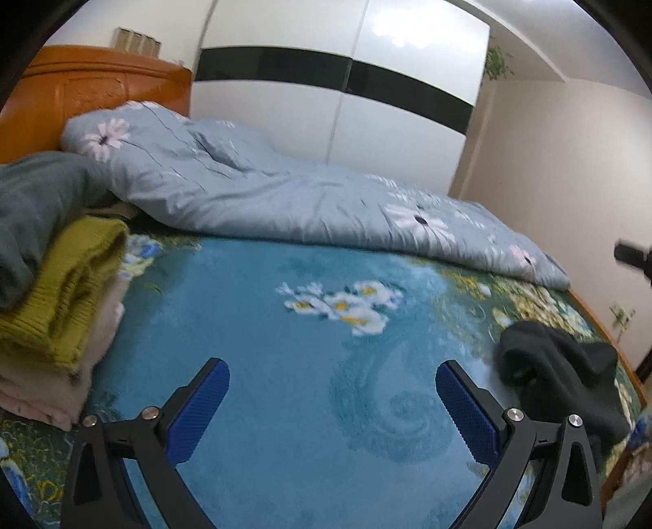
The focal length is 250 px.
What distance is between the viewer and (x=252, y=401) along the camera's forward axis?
250mm

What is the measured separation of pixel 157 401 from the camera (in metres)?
0.21

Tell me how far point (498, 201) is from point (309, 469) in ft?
10.65

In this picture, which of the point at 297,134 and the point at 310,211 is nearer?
the point at 310,211

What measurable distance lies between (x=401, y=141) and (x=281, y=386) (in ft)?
5.98

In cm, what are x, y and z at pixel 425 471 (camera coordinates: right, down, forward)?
(10.3, 20.1, 20.5)

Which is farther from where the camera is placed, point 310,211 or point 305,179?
point 305,179

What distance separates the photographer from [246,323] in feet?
1.13

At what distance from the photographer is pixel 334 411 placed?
261 mm

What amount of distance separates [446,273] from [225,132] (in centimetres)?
101.4

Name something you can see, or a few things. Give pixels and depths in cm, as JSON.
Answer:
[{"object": "blue floral bedspread", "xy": [285, 366], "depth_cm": 30.1}]

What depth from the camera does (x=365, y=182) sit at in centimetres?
101.4

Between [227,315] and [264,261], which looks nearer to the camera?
[227,315]

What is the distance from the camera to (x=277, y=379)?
283 mm

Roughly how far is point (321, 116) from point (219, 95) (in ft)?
2.40

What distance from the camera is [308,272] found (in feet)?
1.59

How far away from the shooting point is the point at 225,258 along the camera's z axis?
1.519 ft

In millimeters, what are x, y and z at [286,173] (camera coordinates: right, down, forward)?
(-160, -417, 840)
